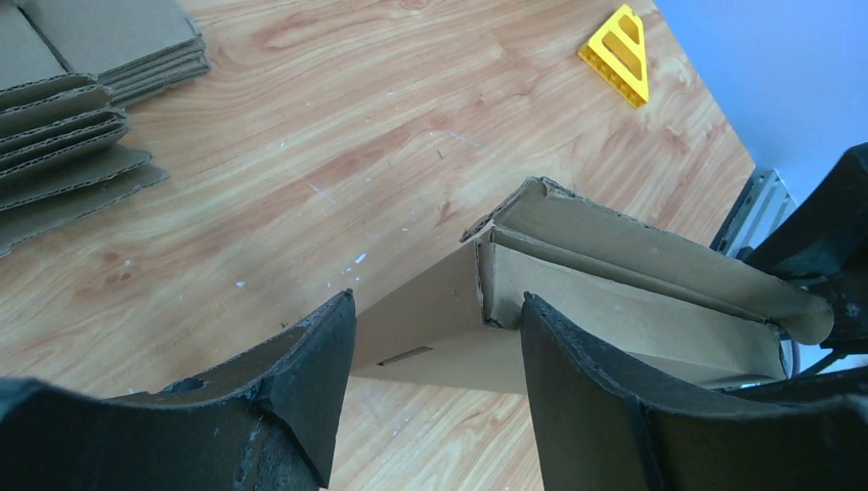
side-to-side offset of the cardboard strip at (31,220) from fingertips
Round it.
left 15 cm
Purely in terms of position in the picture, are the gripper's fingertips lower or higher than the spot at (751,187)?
lower
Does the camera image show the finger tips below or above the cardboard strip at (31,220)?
below
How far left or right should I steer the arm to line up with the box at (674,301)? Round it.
right 11 cm
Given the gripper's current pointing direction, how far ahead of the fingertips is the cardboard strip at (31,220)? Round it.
3 cm
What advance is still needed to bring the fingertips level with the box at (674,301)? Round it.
3 cm
